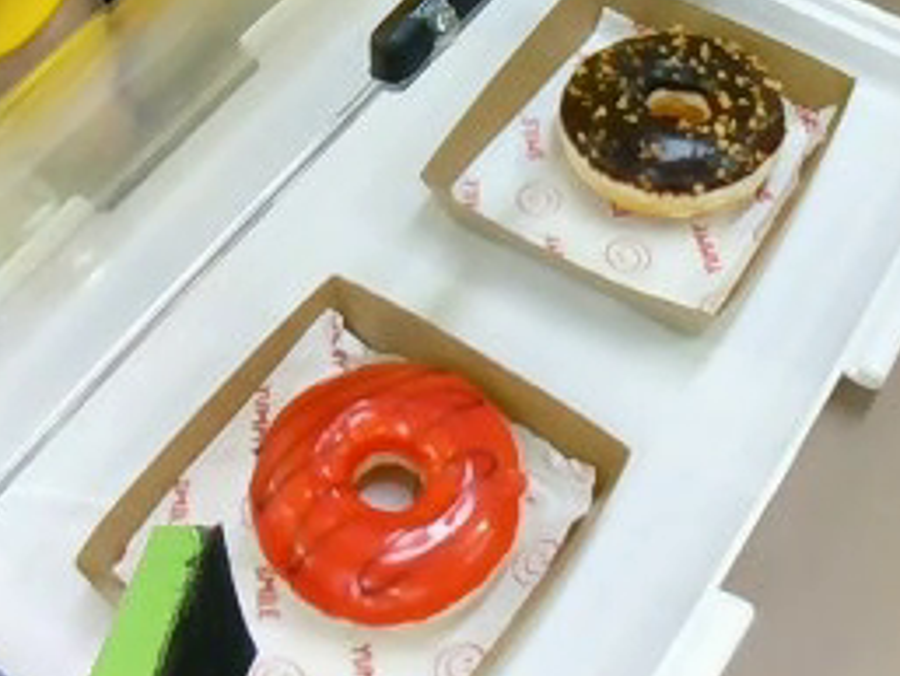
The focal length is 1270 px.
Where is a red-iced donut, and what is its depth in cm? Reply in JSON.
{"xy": [369, 562], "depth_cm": 38.4}
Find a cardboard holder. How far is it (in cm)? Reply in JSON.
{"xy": [814, 82], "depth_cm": 53.9}
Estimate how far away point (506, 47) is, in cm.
57.0
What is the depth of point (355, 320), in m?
0.459
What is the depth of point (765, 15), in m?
0.569
